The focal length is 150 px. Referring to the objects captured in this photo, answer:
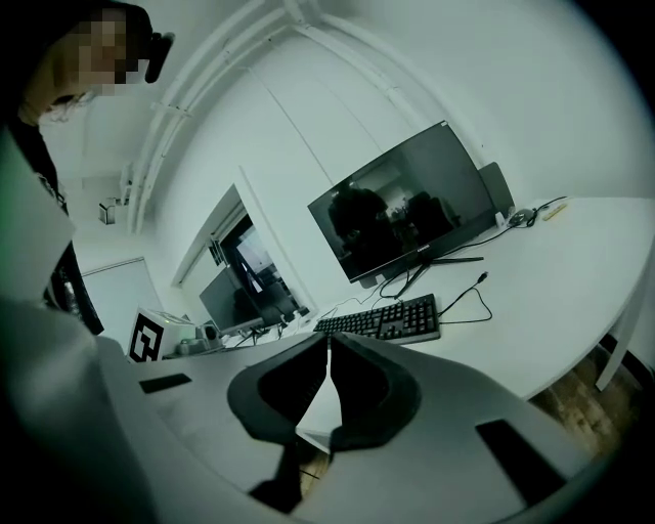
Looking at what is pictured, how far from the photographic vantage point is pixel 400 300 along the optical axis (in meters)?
0.486

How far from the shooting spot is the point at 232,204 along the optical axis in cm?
116.4

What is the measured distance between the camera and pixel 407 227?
49.9 cm

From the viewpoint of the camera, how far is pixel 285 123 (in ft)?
2.554

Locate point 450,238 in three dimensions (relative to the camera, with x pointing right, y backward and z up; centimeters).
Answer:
(50.5, -53.4, 7.4)

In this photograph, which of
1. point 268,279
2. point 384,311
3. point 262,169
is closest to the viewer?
point 384,311

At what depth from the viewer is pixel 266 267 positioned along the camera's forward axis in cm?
141.1

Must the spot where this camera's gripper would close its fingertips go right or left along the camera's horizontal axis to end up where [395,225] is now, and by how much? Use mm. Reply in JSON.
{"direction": "right", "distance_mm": 247}

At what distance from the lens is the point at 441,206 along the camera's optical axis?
0.441 meters

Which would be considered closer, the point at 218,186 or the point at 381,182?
the point at 381,182

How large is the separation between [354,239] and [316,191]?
40.9 centimetres

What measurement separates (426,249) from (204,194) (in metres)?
1.655

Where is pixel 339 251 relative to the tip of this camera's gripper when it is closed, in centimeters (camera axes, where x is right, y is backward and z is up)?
(5.5, -50.4, 7.7)

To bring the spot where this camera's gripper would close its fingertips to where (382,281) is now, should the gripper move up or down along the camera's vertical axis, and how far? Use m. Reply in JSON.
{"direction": "down", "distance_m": 0.060}

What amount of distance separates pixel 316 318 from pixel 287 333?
177mm

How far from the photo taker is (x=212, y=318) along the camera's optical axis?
1027 millimetres

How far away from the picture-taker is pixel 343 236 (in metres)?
0.590

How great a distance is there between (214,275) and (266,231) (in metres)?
1.127

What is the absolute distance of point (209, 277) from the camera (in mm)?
1569

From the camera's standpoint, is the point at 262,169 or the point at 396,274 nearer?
the point at 396,274

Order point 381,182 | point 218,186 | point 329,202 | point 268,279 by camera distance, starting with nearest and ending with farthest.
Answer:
1. point 381,182
2. point 329,202
3. point 218,186
4. point 268,279

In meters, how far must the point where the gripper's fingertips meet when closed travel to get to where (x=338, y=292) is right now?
0.798

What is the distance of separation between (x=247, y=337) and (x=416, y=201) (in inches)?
50.23

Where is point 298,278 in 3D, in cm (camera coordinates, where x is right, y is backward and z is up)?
(-17.9, -95.0, -13.5)

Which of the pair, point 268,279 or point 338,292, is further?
point 268,279

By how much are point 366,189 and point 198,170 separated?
1.584 m

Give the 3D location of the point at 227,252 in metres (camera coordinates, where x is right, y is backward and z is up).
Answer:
(-1.040, -1.465, 0.051)
